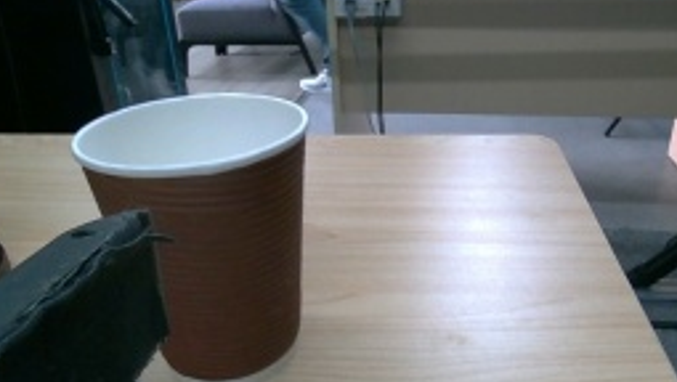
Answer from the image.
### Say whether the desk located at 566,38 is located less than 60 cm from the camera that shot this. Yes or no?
No

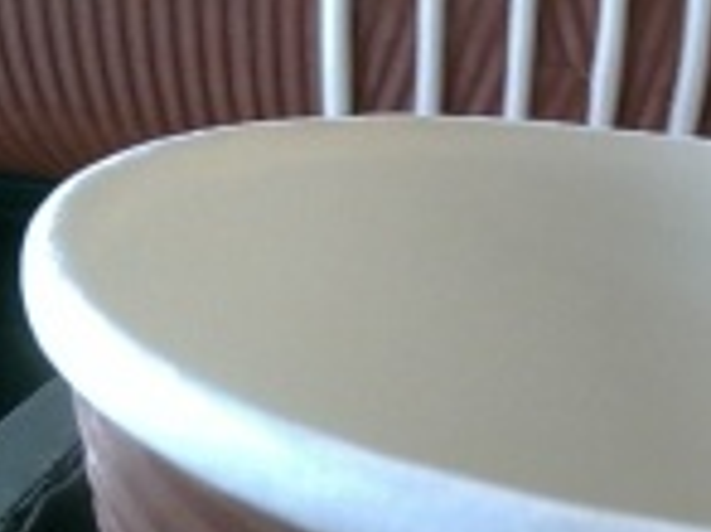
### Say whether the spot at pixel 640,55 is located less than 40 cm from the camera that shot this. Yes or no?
Yes

